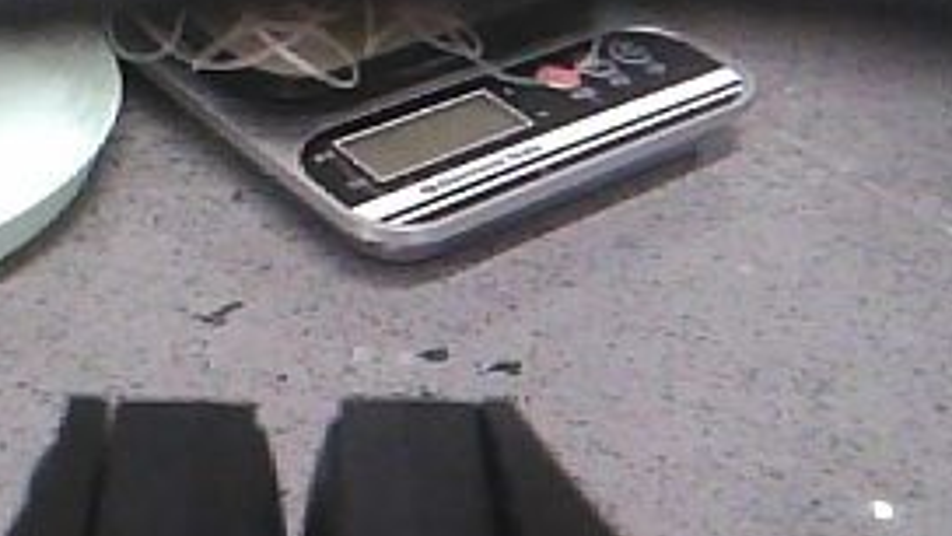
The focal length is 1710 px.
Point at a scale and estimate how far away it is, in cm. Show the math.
Location: (442, 148)
Opposite edges: (250, 164), (749, 96)
Apparent size = √((749 - 250)² + (164 - 96)²) = 504 px
Physical size ≈ 14.7 cm
Distance from the camera = focal length × physical size / apparent size = 1710 × 14.7 / 504 = 49.9 cm
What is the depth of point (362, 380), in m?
0.407
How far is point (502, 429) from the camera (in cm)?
11.1
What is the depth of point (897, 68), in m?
0.553
